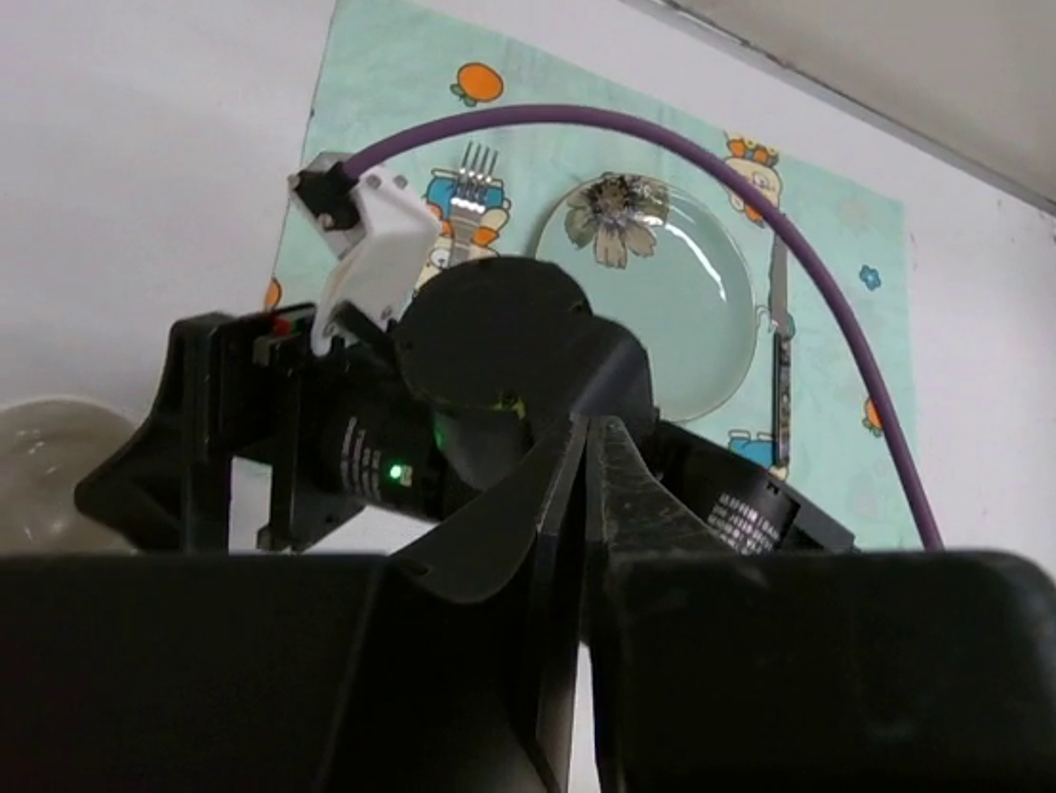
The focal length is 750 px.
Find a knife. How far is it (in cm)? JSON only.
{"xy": [782, 344], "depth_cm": 64.3}
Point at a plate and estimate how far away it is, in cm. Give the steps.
Position in the image: (658, 267)
Edges: (585, 185), (740, 380)
Apparent size = √((740 - 585)² + (380 - 185)²) = 249 px
True size ≈ 19.9 cm
Depth = focal length × true size / apparent size = 750 × 19.9 / 249 = 59.9 cm
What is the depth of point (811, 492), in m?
0.616
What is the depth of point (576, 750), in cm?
47.2
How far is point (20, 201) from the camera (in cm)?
40.5
